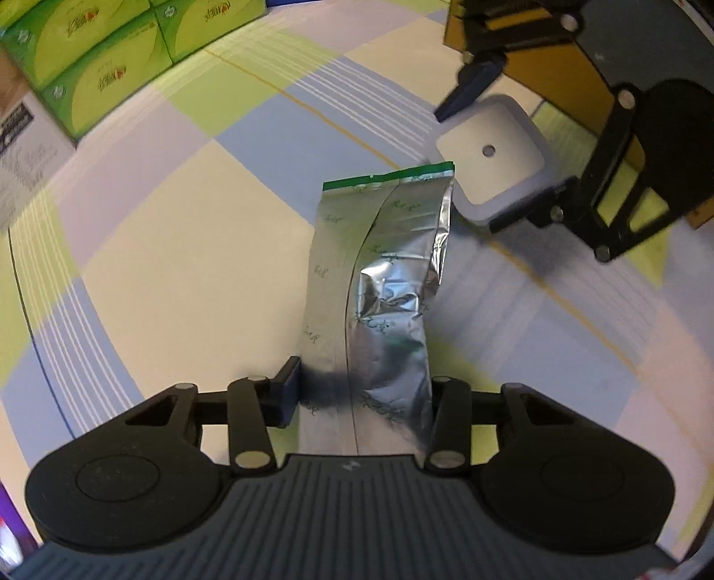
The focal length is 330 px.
What's the range from the camera to the checked cloth at (188, 232)? Measure in meters. Roughly is fine. -> 0.21 metres
Guess how far pixel (616, 314) is from the lens. Measure in meters. Roughly is fine. -> 0.18 metres
Tell me the distance from the viewpoint to pixel (299, 126). Measure in meters. Roughly is fine. -> 0.23 metres
